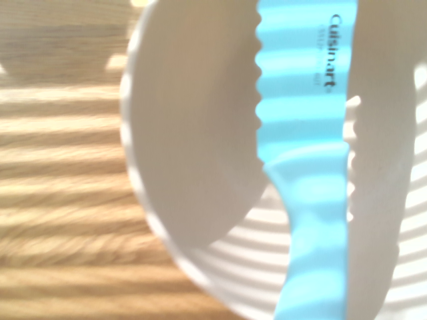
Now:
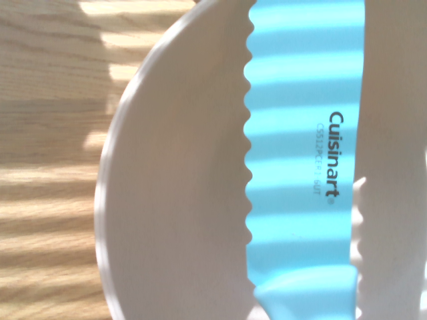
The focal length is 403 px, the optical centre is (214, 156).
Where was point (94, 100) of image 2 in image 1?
[115, 27]
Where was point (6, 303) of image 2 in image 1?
[35, 206]
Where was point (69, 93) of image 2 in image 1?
[93, 20]
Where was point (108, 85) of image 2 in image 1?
[129, 12]
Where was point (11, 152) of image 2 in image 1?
[41, 72]
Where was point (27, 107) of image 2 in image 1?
[55, 32]
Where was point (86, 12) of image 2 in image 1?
out of view
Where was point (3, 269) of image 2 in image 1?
[32, 177]
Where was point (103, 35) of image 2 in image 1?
out of view
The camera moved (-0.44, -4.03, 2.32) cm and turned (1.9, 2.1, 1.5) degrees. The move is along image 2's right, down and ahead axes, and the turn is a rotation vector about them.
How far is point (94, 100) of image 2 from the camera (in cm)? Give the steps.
Match in image 1: (115, 27)
Lens distortion: small
Corrected for the turn = (115, 27) rotated by (-1.9, -2.1, -1.5) degrees = (97, 43)
Parallax in y = 43 - 100 = -57 px
Pixels from centre = 43 - 156 = -113 px
Depth = (focal length × move down - pixels from centre × move ahead) / parallax = (403 × (-4.03) - (-113) × 2.32) / (-57) = (-1624.09 - (-262.16)) / (-57) = -1361.93 / (-57) = 23.9 cm
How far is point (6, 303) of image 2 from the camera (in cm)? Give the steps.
Match in image 1: (35, 206)
Lens distortion: small
Corrected for the turn = (35, 206) rotated by (-1.9, -2.1, -1.5) degrees = (18, 226)
Parallax in y = 226 - 303 = -77 px
Pixels from centre = 226 - 156 = 70 px
Depth = (focal length × move down - pixels from centre × move ahead) / parallax = (403 × (-4.03) - 70 × 2.32) / (-77) = (-1624.09 - 162.4) / (-77) = -1786.49 / (-77) = 23.2 cm
